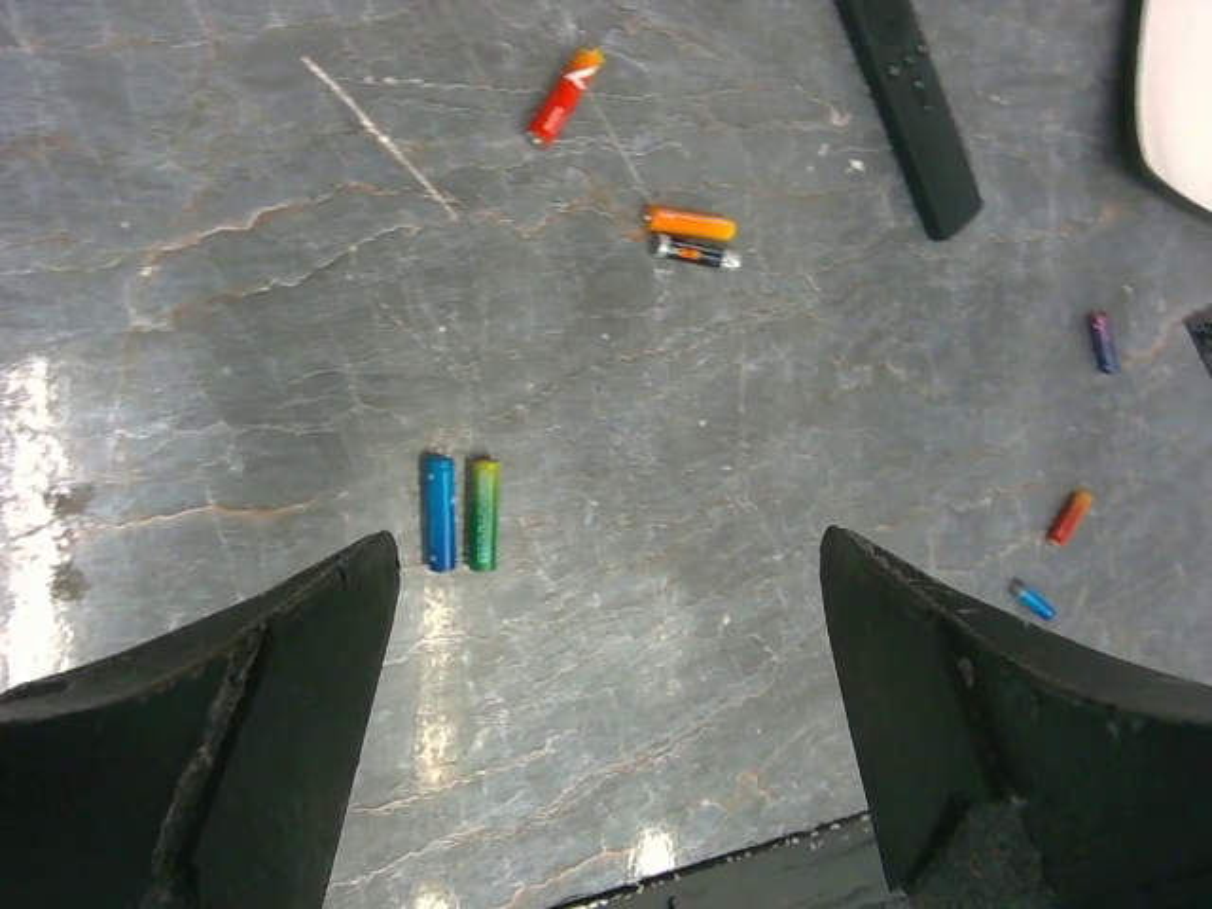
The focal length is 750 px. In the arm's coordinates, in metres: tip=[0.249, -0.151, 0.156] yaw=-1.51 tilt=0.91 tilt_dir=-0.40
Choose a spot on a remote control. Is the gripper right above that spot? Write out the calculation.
Remote control: at (881, 27)
Spot straight below the gripper: (415, 483)
Error right in the picture: about 0.221 m
Error up in the picture: about 0.207 m
Picture right, in the arm's axes = (cos(yaw), sin(yaw)) = (cos(-1.51), sin(-1.51)) = (0.061, -0.998)
Picture up, in the arm's axes = (-sin(yaw), cos(yaw)) = (0.998, 0.061)
Move = error right * picture right + error up * picture up = 0.221 * (0.061, -0.998) + 0.207 * (0.998, 0.061) = (0.220, -0.208) m
Target = tip + move = (0.249, -0.151) + (0.220, -0.208) = (0.469, -0.359) m
Length of the move = sqrt(0.220^2 + (-0.208)^2) = 0.303 m
Lined up (within 0.02 m)? 0.303 >= 0.02, so no
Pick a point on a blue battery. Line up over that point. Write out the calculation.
Blue battery: at (440, 468)
Spot straight below the gripper: (415, 483)
Error right in the picture: about 0.006 m
Error up in the picture: about 0.006 m
Picture right, in the arm's axes = (cos(yaw), sin(yaw)) = (cos(-1.51), sin(-1.51)) = (0.061, -0.998)
Picture up, in the arm's axes = (-sin(yaw), cos(yaw)) = (0.998, 0.061)
Move = error right * picture right + error up * picture up = 0.006 * (0.061, -0.998) + 0.006 * (0.998, 0.061) = (0.006, -0.006) m
Target = tip + move = (0.249, -0.151) + (0.006, -0.006) = (0.255, -0.157) m
Length of the move = sqrt(0.006^2 + (-0.006)^2) = 0.008 m
Already lined up (within 0.02 m)? 0.008 < 0.02, so yes
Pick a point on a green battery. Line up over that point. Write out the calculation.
Green battery: at (485, 472)
Spot straight below the gripper: (415, 483)
Error right in the picture: about 0.024 m
Error up in the picture: about 0.004 m
Picture right, in the arm's axes = (cos(yaw), sin(yaw)) = (cos(-1.51), sin(-1.51)) = (0.061, -0.998)
Picture up, in the arm's axes = (-sin(yaw), cos(yaw)) = (0.998, 0.061)
Move = error right * picture right + error up * picture up = 0.024 * (0.061, -0.998) + 0.004 * (0.998, 0.061) = (0.005, -0.024) m
Target = tip + move = (0.249, -0.151) + (0.005, -0.024) = (0.254, -0.175) m
Length of the move = sqrt(0.005^2 + (-0.024)^2) = 0.025 m
Already lined up (within 0.02 m)? 0.025 >= 0.02, so no
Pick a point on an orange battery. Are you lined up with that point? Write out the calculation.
Orange battery: at (663, 218)
Spot straight below the gripper: (415, 483)
Error right in the picture: about 0.102 m
Error up in the picture: about 0.105 m
Picture right, in the arm's axes = (cos(yaw), sin(yaw)) = (cos(-1.51), sin(-1.51)) = (0.061, -0.998)
Picture up, in the arm's axes = (-sin(yaw), cos(yaw)) = (0.998, 0.061)
Move = error right * picture right + error up * picture up = 0.102 * (0.061, -0.998) + 0.105 * (0.998, 0.061) = (0.111, -0.095) m
Target = tip + move = (0.249, -0.151) + (0.111, -0.095) = (0.360, -0.246) m
Length of the move = sqrt(0.111^2 + (-0.095)^2) = 0.146 m
Lined up (within 0.02 m)? 0.146 >= 0.02, so no
